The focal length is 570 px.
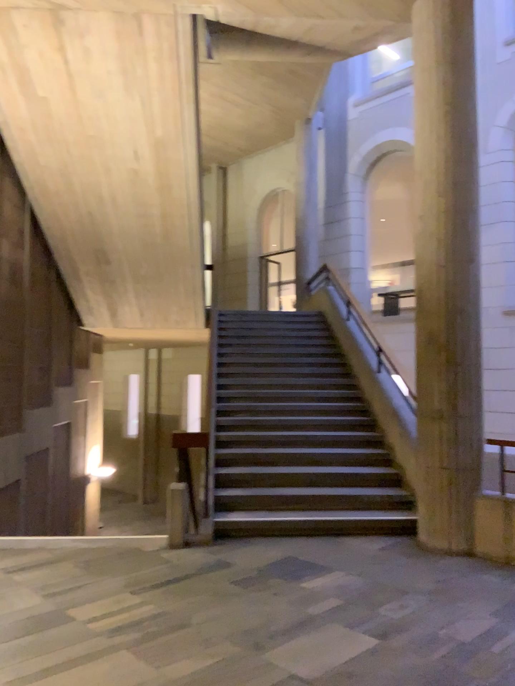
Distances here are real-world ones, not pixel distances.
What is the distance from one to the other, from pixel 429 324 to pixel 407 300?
0.30m

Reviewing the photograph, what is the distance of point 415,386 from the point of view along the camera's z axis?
4836mm

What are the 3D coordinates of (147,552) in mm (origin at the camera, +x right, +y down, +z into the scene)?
(-882, 1755, 4641)

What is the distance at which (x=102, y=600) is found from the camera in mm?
3645

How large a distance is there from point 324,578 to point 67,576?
1.82m

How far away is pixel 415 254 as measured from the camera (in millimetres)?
4887

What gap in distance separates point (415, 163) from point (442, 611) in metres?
3.52

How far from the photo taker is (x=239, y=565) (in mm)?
4316

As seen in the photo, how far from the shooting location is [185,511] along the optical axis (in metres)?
4.87

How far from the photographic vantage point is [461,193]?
15.9ft

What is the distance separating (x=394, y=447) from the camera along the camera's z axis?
16.2 feet

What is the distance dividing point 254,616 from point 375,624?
2.32ft

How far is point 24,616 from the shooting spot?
3406mm

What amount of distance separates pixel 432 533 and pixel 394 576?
2.62ft

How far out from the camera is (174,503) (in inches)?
190

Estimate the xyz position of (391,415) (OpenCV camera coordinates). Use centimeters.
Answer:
(117, 69, 497)

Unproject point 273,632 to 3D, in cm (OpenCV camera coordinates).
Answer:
(10, 166, 320)
